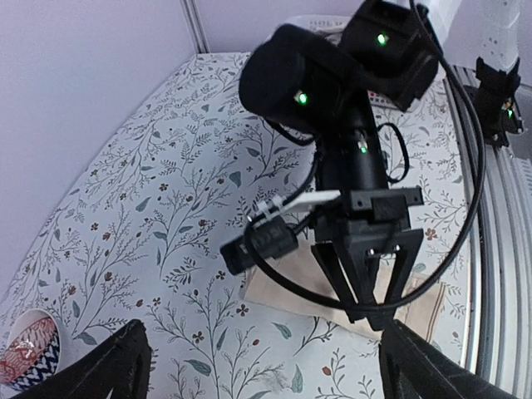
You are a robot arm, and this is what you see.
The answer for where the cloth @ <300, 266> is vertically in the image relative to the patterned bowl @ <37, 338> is up.
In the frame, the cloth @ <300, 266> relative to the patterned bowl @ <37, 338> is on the right.
